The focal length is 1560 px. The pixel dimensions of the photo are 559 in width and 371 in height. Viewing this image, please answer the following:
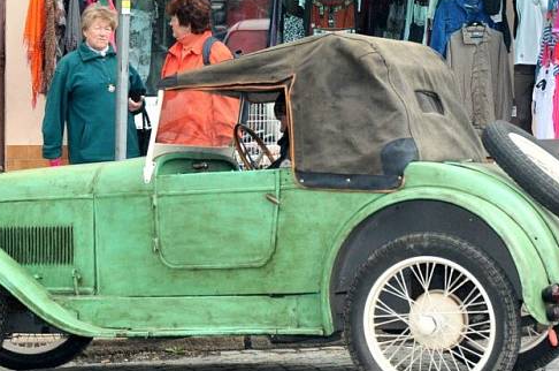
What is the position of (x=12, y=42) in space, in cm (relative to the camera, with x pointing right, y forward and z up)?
(-239, 1389, 128)

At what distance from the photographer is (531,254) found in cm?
653

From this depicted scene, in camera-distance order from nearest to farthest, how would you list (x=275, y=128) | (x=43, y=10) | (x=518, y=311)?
(x=518, y=311) → (x=275, y=128) → (x=43, y=10)

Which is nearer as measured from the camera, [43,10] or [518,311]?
[518,311]

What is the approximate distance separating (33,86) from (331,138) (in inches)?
263

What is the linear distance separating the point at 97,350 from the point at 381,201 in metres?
2.33

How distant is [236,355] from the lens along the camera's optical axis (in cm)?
848

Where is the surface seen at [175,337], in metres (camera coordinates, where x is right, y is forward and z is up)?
(-0.46, 6.93, -0.67)

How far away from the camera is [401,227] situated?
675cm

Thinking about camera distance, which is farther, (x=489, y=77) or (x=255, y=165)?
(x=489, y=77)

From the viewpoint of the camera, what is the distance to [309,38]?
710 centimetres

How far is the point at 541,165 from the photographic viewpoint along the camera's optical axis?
6.95m

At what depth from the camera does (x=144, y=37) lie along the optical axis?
14.1 metres

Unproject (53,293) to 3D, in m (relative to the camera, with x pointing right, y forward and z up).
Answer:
(-1.04, 7.18, -0.50)

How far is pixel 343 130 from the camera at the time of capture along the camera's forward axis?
6.83 metres

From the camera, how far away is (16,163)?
45.7 feet

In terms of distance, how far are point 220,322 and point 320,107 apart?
1043 mm

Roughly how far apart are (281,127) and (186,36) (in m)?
2.49

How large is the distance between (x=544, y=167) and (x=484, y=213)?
0.56 metres

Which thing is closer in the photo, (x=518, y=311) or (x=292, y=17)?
(x=518, y=311)

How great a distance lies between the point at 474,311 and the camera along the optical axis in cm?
657

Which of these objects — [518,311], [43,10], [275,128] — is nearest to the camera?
[518,311]

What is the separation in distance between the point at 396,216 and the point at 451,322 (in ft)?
1.68
